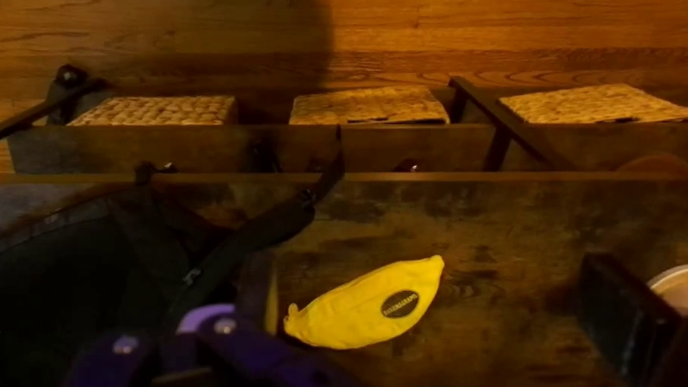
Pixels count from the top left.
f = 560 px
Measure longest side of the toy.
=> 7.7 inches
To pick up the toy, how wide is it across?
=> 3.4 inches
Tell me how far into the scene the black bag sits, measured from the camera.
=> 25.1 inches
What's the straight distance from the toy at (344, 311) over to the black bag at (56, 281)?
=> 13.3 inches
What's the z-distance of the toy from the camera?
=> 27.3 inches
